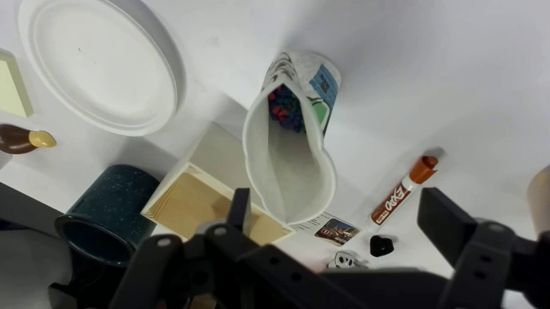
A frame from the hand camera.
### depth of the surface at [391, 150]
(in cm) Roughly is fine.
31 cm

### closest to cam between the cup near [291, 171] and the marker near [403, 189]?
the cup

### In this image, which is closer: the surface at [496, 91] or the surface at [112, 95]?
the surface at [496, 91]

